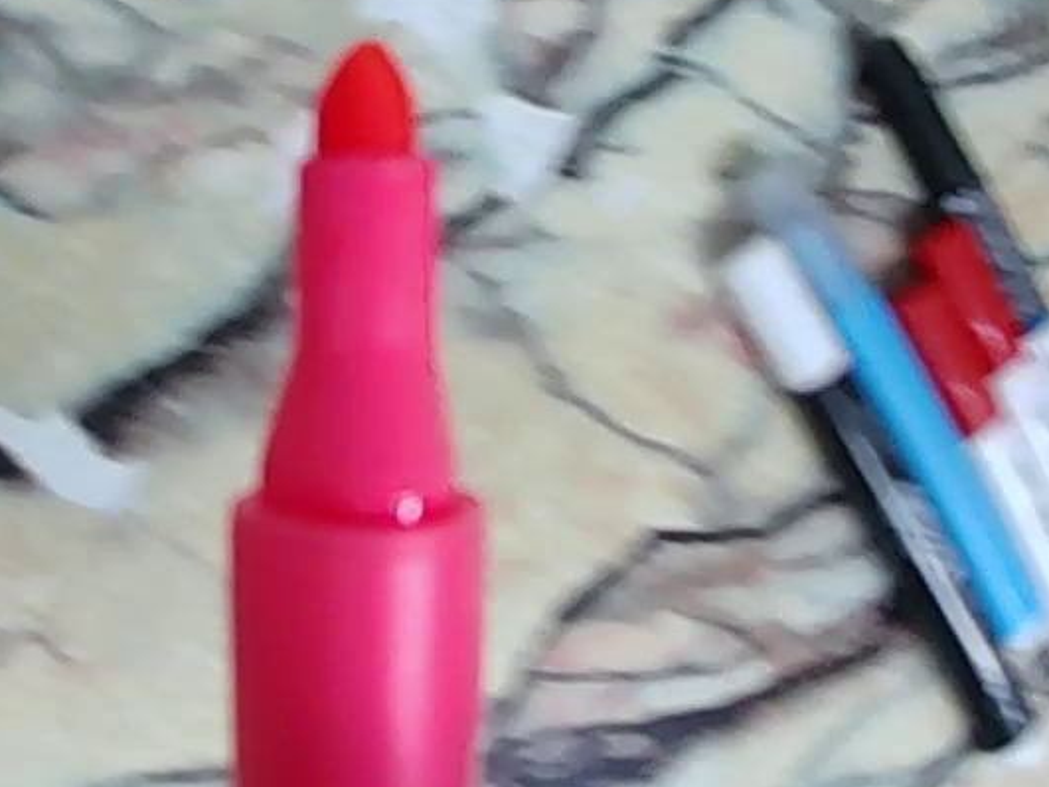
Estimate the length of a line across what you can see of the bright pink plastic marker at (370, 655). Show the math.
Real size ≈ 1.4 cm
Opposite edges: (236, 654), (479, 657)
Size in the image = √((479 − 236)² + (657 − 654)²) = 243 px
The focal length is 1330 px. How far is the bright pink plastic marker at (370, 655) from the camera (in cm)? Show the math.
Depth = focal length × real size ÷ size in the image = 1330 × 1.4 ÷ 243 = 7.7 cm
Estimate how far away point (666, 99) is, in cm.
28.2
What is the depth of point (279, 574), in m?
0.071
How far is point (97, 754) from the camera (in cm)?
20.7
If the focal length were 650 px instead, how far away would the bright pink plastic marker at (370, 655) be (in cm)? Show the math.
Depth = focal length × real size ÷ size in the image = 650 × 1.4 ÷ 243 = 3.7 cm
